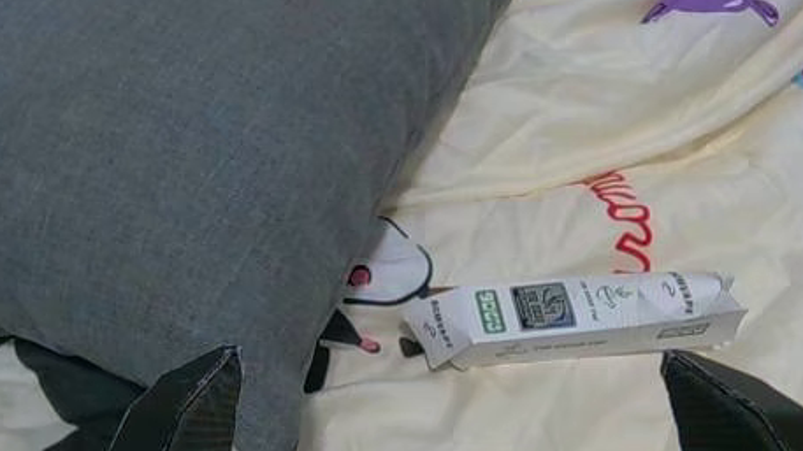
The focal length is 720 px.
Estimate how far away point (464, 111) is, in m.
0.417
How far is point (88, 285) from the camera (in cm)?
23.4
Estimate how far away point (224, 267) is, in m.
0.234
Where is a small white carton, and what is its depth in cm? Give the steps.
Location: (605, 313)
Edges: (413, 331), (738, 304)
Size in the image = sqrt((738 - 413)^2 + (331 - 304)^2) = 326 px
True size ≈ 14.7 cm
Depth = focal length * true size / size in the image = 720 * 14.7 / 326 = 32.5 cm
